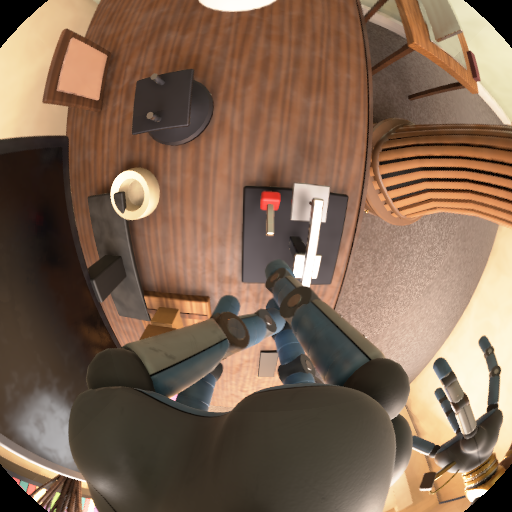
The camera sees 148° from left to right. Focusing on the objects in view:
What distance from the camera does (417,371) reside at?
220.7 cm

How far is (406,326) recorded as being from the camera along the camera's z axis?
64.24 inches

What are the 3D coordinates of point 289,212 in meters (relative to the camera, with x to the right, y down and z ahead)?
(0.067, -0.087, 0.386)

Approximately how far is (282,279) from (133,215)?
379 millimetres

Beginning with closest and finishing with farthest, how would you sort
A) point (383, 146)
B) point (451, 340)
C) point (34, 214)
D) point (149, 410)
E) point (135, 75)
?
point (149, 410)
point (34, 214)
point (135, 75)
point (383, 146)
point (451, 340)

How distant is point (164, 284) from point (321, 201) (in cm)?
42.3

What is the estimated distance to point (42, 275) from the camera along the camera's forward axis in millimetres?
175

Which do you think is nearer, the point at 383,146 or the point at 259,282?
the point at 259,282

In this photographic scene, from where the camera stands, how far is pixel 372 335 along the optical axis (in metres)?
1.644

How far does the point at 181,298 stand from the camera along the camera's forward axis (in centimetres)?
46.8

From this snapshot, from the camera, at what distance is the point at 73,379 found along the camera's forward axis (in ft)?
0.658

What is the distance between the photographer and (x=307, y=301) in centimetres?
9.3

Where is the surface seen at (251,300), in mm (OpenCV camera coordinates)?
(-11, 113, 495)

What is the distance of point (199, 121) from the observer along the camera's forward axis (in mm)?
306

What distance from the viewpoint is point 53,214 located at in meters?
0.193

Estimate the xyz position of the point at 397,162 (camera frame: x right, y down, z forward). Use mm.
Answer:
(612, -404, 640)

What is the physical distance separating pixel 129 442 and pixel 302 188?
0.314 metres

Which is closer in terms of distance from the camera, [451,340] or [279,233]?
[279,233]

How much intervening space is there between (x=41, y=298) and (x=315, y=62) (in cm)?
65.1

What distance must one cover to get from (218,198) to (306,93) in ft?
0.942

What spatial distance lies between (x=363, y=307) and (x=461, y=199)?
1.204 metres

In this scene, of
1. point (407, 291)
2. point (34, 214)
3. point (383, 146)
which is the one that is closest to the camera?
point (34, 214)

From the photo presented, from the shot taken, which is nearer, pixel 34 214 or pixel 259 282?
pixel 34 214
